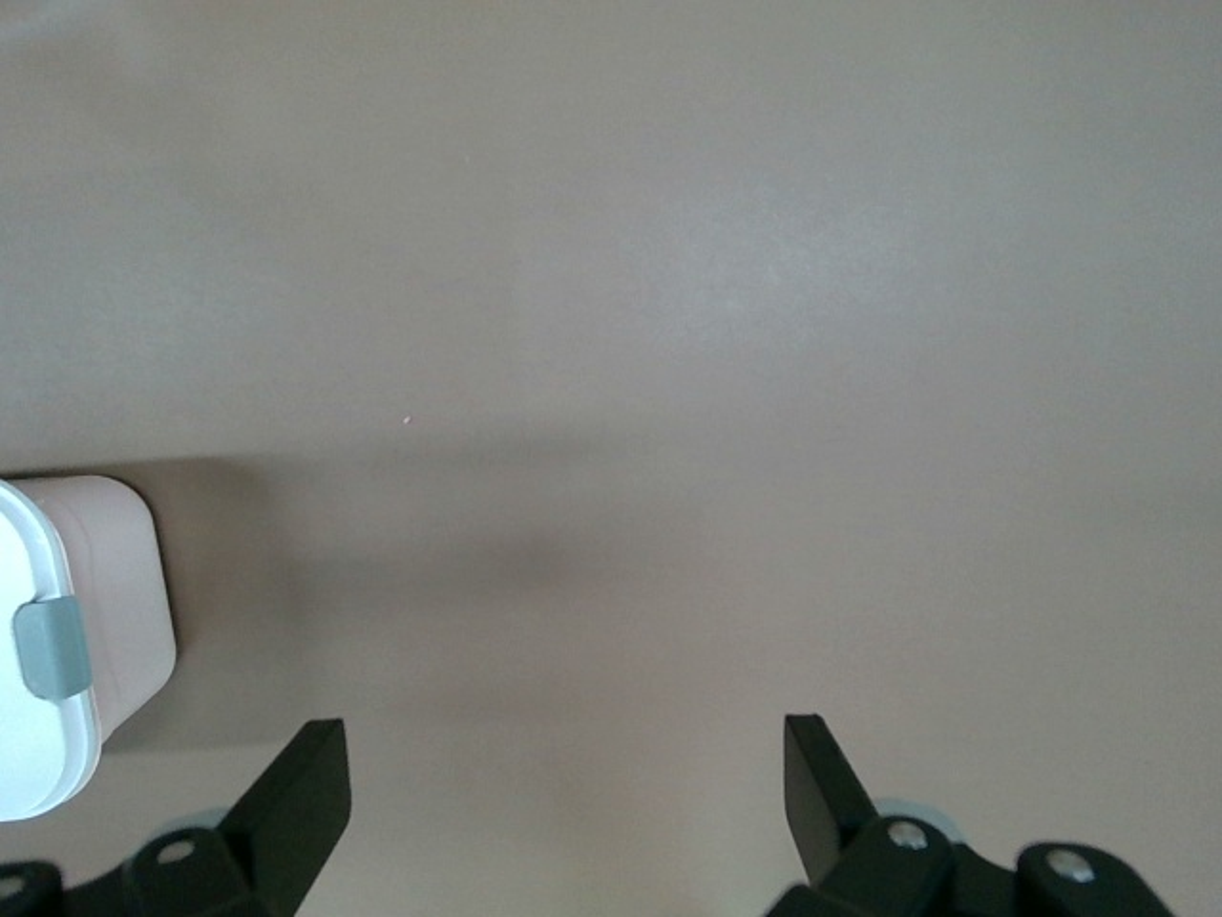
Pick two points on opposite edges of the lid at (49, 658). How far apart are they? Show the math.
Real size ≈ 19.6 cm
Opposite edges: (49, 524), (49, 809)
Size in the image = 809 − 524 = 285 px
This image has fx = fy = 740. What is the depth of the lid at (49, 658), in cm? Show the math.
Depth = focal length × real size ÷ size in the image = 740 × 19.6 ÷ 285 = 50.9 cm
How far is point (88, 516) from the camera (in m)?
0.527
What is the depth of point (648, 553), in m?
0.604
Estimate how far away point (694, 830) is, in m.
0.644
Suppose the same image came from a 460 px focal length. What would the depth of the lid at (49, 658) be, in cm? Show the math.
Depth = focal length × real size ÷ size in the image = 460 × 19.6 ÷ 285 = 31.6 cm
